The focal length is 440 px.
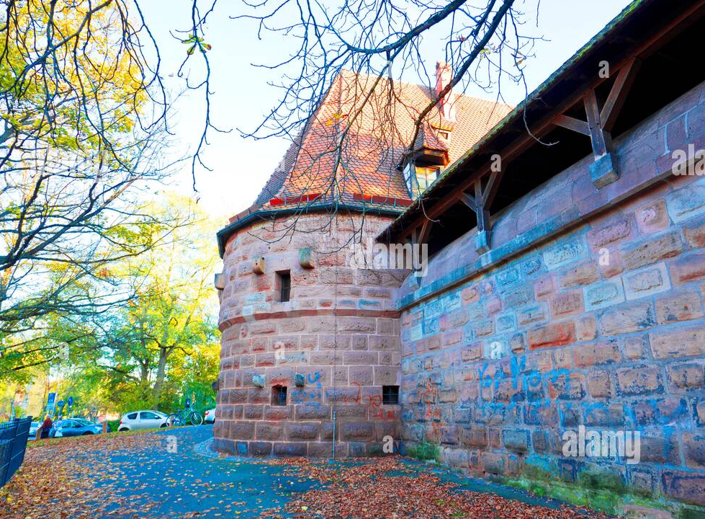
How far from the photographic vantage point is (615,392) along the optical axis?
381cm

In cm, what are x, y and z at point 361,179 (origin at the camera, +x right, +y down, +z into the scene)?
(25, -179, 1004)

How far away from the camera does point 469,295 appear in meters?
6.27

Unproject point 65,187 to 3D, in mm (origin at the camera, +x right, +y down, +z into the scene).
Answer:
(-5786, -1417, 9544)

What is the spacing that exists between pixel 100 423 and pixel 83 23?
26598 mm

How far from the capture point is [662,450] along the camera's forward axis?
10.8ft

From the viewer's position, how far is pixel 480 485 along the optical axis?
199 inches

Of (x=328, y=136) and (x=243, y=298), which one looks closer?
(x=328, y=136)

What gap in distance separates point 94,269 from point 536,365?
9962 millimetres

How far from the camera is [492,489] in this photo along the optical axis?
4.79 metres

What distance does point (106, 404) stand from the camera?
2859 cm

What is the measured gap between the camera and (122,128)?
27.6ft

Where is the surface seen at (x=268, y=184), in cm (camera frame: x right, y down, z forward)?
(-215, -194, 1185)

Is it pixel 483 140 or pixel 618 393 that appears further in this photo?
pixel 483 140

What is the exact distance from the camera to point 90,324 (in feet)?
39.0

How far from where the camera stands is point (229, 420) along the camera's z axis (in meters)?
9.18

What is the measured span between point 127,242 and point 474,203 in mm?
7655

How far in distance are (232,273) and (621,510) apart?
872cm

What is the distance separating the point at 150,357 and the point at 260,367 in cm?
1786

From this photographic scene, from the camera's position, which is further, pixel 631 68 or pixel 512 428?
pixel 512 428

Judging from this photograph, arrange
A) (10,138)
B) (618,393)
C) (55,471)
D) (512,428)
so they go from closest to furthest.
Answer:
(618,393) < (512,428) < (55,471) < (10,138)

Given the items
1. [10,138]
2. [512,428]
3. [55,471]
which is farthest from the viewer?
[10,138]

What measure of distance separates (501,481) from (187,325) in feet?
74.7
